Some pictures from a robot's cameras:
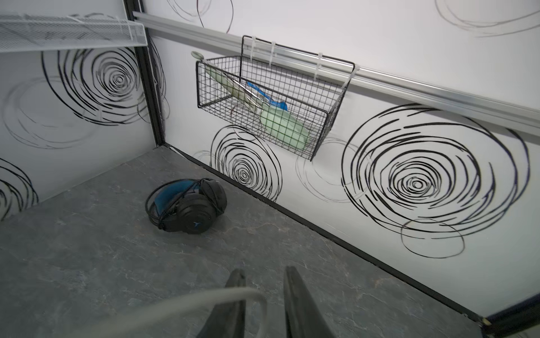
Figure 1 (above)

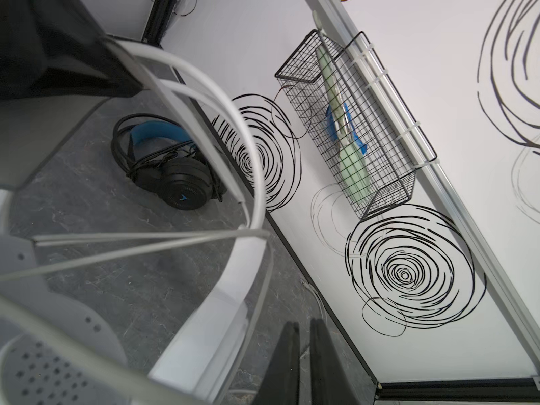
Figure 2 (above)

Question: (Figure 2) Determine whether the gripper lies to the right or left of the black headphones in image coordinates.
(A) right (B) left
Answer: (A)

